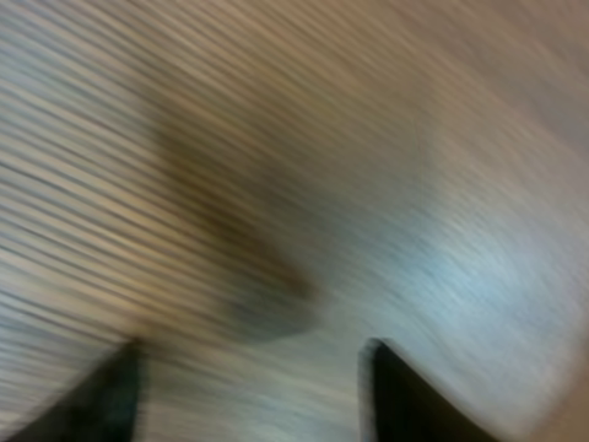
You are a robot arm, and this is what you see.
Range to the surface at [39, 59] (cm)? 7 cm
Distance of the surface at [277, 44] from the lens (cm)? 9 cm
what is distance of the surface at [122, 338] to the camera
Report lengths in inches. 4 in
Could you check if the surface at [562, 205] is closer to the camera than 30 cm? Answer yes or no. yes
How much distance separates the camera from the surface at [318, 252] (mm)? 103 mm
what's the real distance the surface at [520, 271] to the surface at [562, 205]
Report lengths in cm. 2 cm
